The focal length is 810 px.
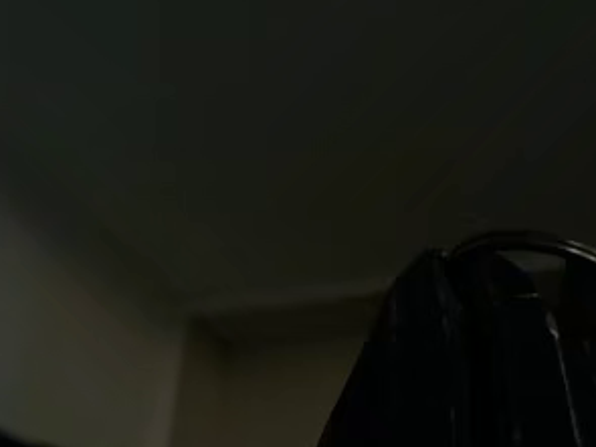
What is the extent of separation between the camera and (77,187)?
29.07 inches

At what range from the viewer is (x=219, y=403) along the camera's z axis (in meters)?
0.872

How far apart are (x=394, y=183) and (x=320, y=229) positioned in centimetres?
9.3

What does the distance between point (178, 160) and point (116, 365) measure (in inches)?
8.50

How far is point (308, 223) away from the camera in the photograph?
74.9cm

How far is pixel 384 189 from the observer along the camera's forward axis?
0.708 metres

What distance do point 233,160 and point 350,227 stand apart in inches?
5.11

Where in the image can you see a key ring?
(528, 243)

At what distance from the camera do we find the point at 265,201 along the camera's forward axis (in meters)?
0.730

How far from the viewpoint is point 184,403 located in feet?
2.750

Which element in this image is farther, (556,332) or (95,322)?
(95,322)

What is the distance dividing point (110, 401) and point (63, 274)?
4.90 inches

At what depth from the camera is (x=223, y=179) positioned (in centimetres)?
71.1

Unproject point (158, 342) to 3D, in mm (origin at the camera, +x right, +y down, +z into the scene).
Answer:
(-137, 118, 840)

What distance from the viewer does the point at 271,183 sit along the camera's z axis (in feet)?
2.330

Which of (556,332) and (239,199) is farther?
(239,199)

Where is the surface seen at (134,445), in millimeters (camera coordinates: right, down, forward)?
(-149, 205, 785)
